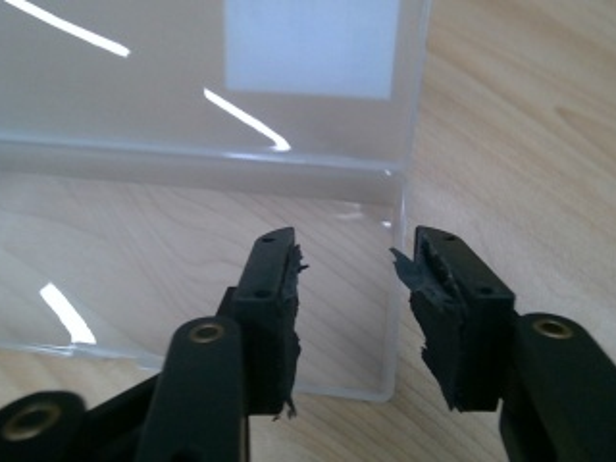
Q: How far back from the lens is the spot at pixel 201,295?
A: 15.4 centimeters
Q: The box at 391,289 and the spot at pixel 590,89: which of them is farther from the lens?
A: the spot at pixel 590,89
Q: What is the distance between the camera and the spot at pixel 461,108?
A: 17.4 centimeters
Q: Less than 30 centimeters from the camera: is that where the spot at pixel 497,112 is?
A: yes
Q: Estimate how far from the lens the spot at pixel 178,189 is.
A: 17.3 centimeters
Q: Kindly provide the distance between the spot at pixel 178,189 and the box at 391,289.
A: 9.4 centimeters
